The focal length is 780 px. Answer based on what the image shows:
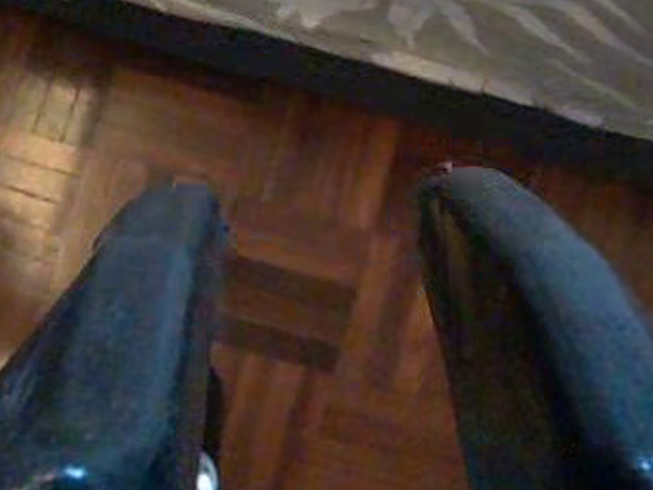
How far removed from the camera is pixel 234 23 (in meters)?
0.498

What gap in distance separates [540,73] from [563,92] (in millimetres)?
34

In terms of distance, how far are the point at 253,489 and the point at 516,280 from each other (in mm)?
662

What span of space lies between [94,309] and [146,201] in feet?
0.066

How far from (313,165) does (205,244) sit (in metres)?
0.608

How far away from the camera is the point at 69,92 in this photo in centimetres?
64.7

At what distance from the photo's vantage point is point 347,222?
0.691 m

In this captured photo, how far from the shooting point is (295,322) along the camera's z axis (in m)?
0.692

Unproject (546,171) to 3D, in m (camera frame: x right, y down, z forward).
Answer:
(0.201, -0.069, 0.715)

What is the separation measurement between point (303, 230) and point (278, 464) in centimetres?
20.5

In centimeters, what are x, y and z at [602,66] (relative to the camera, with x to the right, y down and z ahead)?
(15.4, -10.1, 42.9)

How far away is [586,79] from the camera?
1.485ft

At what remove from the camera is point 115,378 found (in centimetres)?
6.1

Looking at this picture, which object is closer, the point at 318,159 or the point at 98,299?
the point at 98,299

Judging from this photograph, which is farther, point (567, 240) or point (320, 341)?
point (320, 341)

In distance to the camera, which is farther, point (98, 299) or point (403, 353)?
point (403, 353)

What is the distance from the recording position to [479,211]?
3.34 inches

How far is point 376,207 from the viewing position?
2.274 ft

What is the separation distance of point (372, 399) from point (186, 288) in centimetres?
64.9

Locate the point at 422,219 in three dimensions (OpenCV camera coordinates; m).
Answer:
(0.013, -0.004, 0.105)

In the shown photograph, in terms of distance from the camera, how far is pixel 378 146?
0.689 metres
